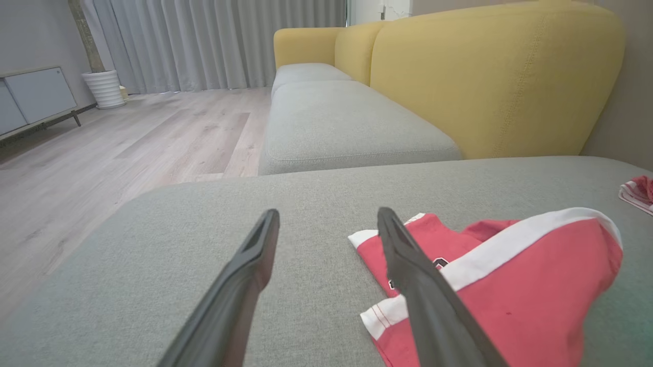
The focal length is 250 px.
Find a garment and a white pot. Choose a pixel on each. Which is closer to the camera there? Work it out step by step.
Garment: at (533, 265), depth ≈ 19.4 cm
White pot: at (103, 82), depth ≈ 255.1 cm
Depths: 19.4 < 255.1
Closer to the camera: garment
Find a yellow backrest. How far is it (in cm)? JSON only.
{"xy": [502, 70], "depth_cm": 58.6}
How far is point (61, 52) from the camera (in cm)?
225.5
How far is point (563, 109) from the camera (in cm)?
58.3
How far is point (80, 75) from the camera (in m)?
2.49
